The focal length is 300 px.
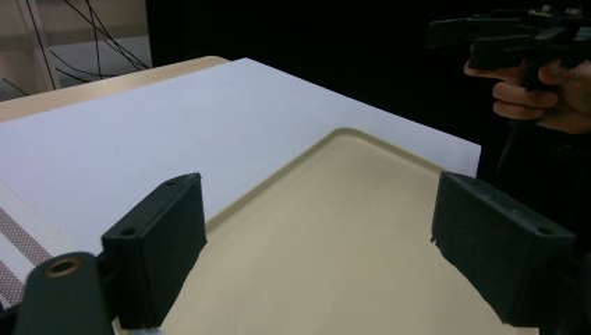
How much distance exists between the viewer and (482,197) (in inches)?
3.03

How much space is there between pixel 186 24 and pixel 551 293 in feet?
5.192

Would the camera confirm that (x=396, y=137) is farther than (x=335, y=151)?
Yes

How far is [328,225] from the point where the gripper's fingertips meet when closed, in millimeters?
205

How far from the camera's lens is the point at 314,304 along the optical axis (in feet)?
0.780

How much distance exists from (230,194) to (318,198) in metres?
0.097

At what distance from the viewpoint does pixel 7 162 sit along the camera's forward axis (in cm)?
30.6

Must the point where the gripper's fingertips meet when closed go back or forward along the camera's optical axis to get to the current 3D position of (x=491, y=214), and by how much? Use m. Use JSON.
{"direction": "back", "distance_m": 0.040}

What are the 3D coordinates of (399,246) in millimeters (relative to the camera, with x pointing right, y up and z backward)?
(104, -79, -304)

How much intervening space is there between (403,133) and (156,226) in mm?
513

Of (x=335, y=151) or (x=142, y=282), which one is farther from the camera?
(x=335, y=151)

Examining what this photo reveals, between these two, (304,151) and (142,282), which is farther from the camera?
(304,151)

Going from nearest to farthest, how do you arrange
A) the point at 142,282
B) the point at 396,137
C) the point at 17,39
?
the point at 142,282, the point at 396,137, the point at 17,39

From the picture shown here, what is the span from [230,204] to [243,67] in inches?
17.10

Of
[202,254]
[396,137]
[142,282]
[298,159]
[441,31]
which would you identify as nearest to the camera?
[142,282]

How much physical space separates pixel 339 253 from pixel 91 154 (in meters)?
0.293

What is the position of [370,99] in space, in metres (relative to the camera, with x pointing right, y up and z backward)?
(0.238, 0.217, -0.967)

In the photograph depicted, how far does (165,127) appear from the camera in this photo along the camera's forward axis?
16.08 inches

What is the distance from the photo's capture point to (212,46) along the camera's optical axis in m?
1.366

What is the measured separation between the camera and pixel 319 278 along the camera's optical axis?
258mm

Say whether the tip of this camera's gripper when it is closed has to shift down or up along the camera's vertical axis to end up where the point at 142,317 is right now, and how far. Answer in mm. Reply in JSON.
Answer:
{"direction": "down", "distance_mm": 26}

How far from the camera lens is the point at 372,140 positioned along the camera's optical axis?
465 millimetres

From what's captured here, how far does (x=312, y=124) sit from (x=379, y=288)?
293 mm

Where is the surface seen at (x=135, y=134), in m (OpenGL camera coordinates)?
(-0.204, 0.042, -0.385)

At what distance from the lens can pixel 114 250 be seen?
0.062 meters

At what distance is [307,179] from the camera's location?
367mm

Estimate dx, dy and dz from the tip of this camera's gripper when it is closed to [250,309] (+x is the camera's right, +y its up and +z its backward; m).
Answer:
(-0.044, -0.098, -0.112)
